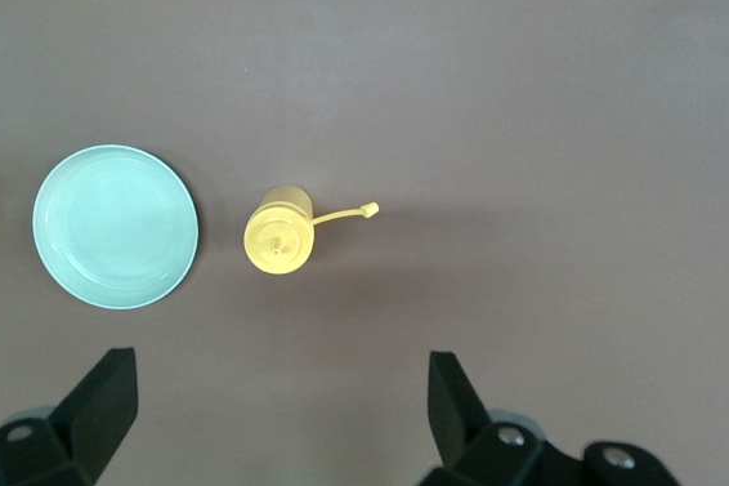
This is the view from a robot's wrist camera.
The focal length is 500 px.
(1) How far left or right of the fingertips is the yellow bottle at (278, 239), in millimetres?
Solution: left 22
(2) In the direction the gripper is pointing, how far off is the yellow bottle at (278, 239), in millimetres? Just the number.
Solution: 264
